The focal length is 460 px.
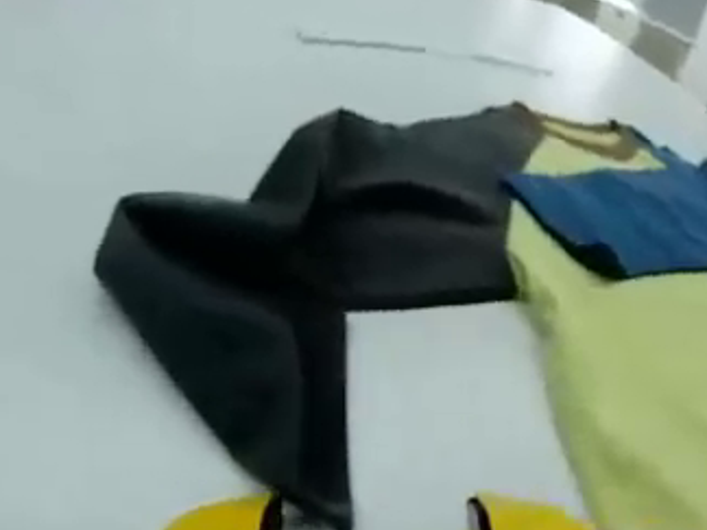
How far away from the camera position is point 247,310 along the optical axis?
0.153 metres

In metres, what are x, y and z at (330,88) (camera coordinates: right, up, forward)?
(-0.018, 0.134, 0.335)

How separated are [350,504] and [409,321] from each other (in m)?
0.080

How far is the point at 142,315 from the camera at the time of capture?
153mm

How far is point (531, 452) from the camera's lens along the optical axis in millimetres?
149

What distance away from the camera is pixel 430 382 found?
16.6cm

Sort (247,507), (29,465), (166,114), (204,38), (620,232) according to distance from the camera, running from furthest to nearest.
1. (204,38)
2. (166,114)
3. (620,232)
4. (29,465)
5. (247,507)

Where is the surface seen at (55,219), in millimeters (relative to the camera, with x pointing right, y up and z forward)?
(-150, 26, 199)

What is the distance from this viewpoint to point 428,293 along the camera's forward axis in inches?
7.65

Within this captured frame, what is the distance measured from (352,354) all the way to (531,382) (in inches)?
2.85

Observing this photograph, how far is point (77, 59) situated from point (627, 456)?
49.4 cm

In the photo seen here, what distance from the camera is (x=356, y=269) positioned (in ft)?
0.644

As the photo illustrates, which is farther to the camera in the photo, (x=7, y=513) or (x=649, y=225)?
(x=649, y=225)

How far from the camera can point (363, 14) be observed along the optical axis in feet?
1.688

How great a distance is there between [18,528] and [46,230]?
14.3 centimetres

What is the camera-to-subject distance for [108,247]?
0.162 m

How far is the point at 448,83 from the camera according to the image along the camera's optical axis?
379mm

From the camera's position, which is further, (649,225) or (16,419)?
(649,225)

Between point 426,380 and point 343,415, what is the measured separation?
3.6 centimetres

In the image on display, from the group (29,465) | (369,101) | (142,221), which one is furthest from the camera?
(369,101)

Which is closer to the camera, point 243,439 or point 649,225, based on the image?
point 243,439

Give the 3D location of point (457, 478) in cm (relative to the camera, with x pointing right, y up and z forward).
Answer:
(3.4, -7.1, 14.0)

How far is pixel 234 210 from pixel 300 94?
182 millimetres
